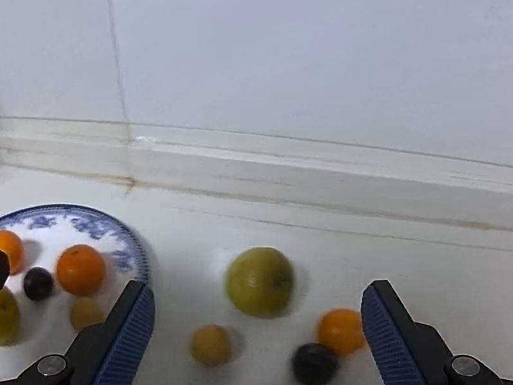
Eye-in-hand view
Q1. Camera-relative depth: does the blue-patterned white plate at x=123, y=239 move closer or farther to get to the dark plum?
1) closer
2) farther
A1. 1

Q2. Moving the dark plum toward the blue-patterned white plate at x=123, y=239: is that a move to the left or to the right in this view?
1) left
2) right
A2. 1

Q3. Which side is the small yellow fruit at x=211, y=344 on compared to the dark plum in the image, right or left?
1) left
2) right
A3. 1

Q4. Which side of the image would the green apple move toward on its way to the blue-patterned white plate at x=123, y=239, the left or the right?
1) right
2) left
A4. 2

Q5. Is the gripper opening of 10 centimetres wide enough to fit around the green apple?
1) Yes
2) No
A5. 1

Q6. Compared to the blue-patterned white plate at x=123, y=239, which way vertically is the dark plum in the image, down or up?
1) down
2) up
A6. 1

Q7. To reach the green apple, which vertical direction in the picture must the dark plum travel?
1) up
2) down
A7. 1

